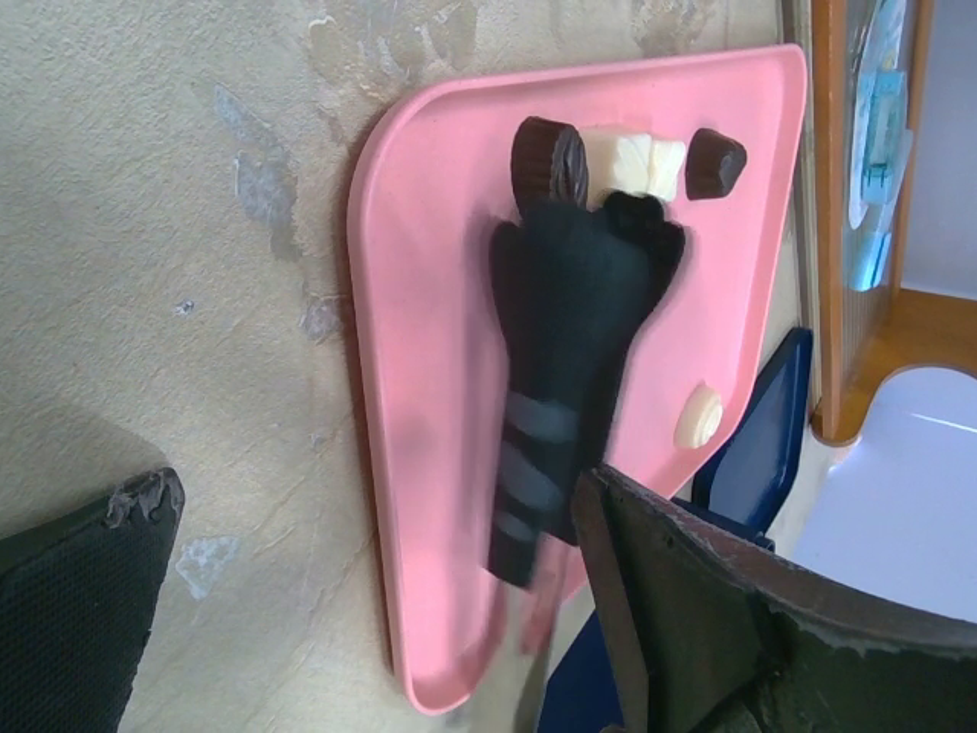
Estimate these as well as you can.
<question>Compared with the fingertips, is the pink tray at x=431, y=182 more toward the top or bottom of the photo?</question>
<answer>top</answer>
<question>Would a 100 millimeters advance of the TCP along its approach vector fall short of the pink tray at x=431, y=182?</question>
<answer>nope</answer>
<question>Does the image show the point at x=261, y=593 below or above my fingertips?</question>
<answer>below</answer>
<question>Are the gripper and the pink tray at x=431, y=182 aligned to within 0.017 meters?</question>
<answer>nope</answer>
